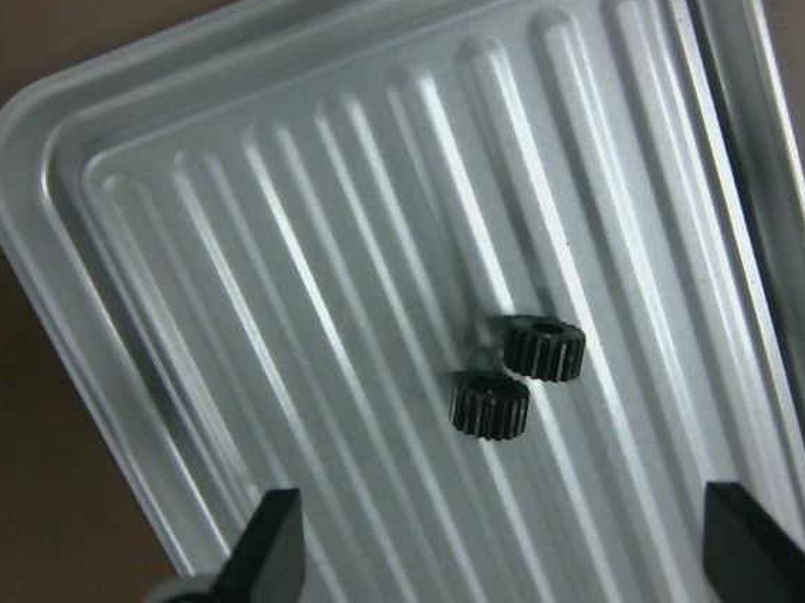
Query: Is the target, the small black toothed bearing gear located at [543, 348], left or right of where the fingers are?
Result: right
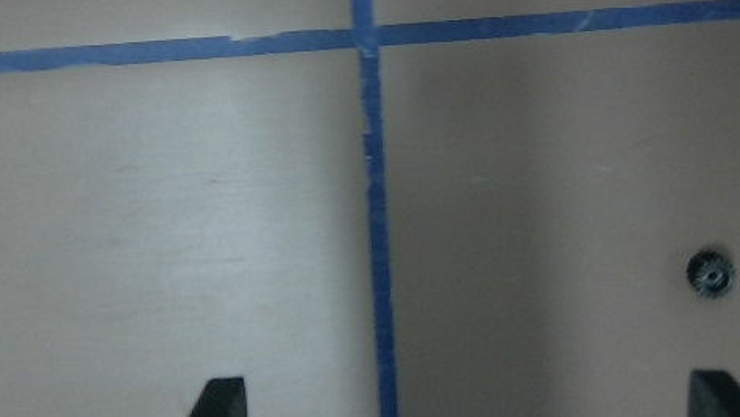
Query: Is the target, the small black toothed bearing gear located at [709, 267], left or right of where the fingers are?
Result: right
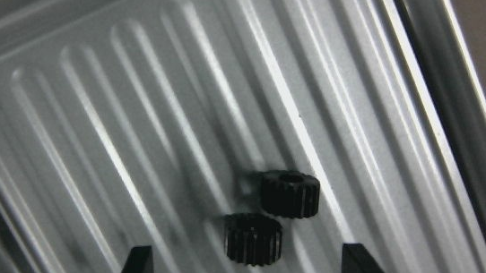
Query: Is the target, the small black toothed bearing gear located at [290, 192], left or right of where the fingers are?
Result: right
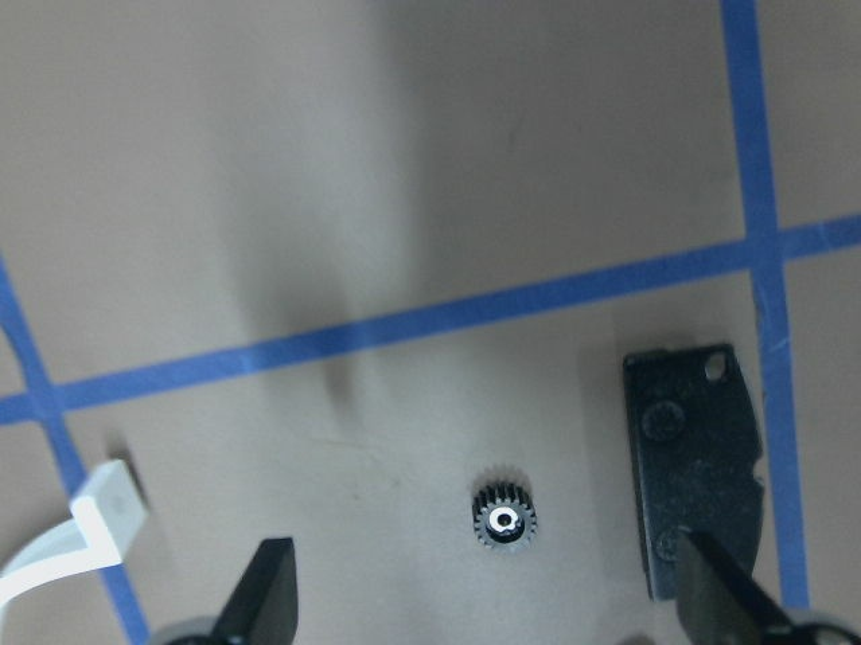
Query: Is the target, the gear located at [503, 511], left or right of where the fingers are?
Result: right
